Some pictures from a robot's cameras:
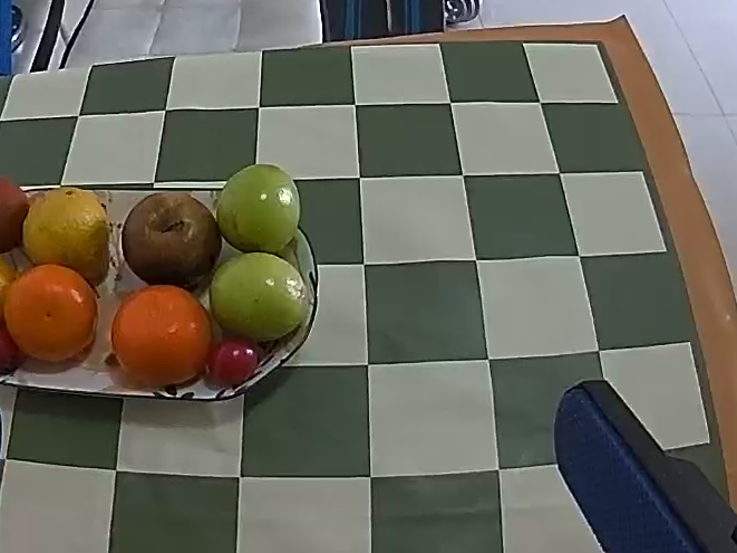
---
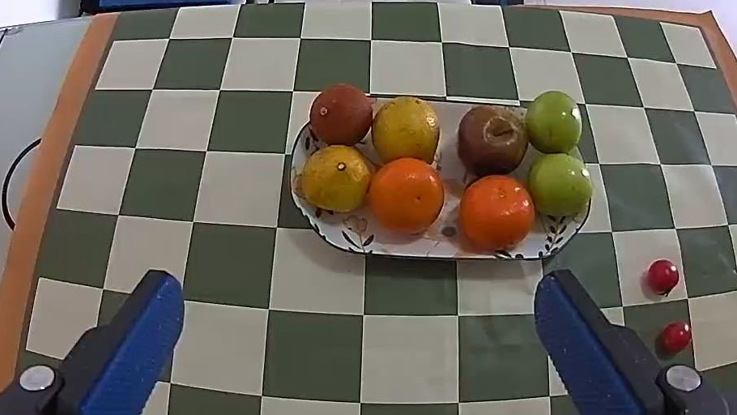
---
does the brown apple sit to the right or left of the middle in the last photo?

right

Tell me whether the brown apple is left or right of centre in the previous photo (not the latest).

left

